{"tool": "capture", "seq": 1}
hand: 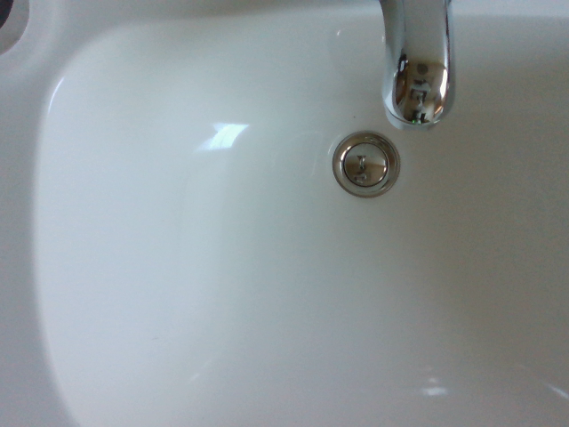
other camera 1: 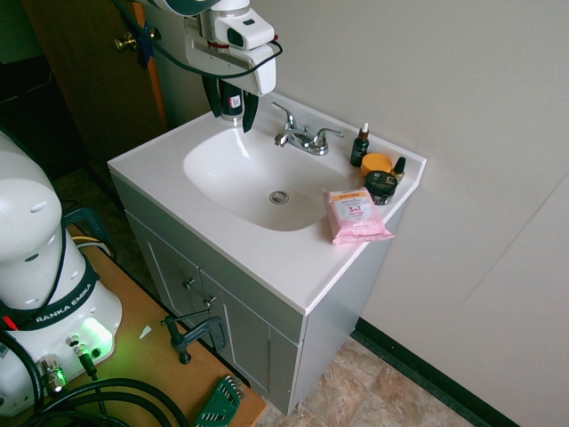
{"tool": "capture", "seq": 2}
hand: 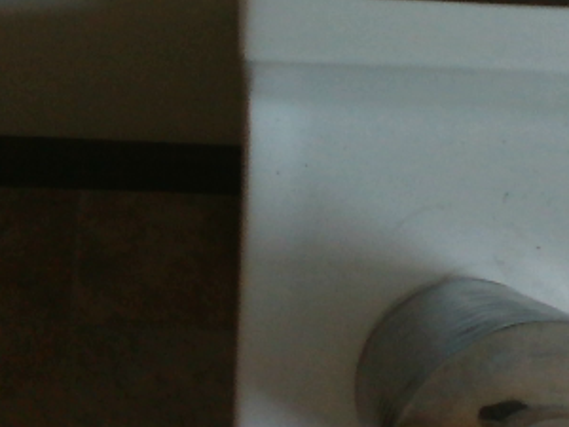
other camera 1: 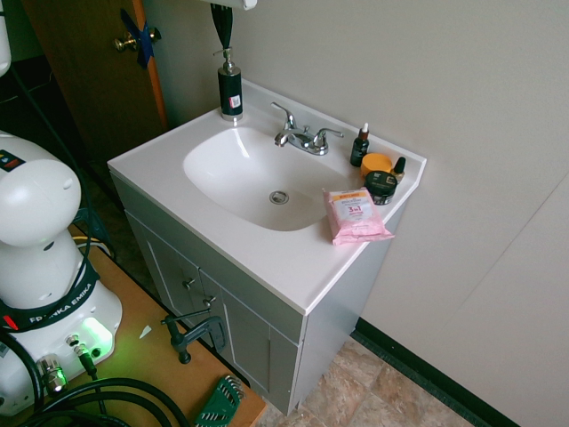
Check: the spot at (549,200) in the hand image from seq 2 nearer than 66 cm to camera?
yes

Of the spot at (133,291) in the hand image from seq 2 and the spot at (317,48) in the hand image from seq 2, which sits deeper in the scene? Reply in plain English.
That's the spot at (133,291) in the hand image from seq 2.

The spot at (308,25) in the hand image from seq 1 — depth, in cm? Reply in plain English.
The depth is 31.4 cm.

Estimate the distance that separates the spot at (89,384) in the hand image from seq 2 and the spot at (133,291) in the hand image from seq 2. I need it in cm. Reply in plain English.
About 10.0 cm.

